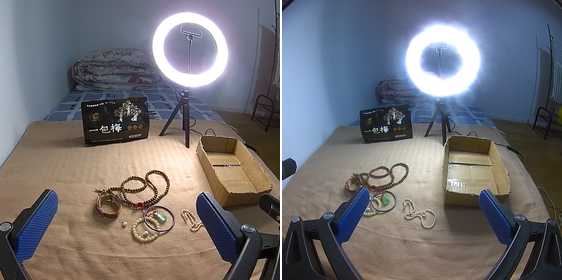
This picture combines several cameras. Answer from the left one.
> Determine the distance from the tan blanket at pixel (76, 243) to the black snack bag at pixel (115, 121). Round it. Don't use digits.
forty-one centimetres
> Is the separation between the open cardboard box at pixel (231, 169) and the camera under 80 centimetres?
yes
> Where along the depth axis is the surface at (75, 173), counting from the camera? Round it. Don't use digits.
forty-five centimetres
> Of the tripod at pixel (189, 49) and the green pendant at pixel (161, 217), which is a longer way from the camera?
the tripod
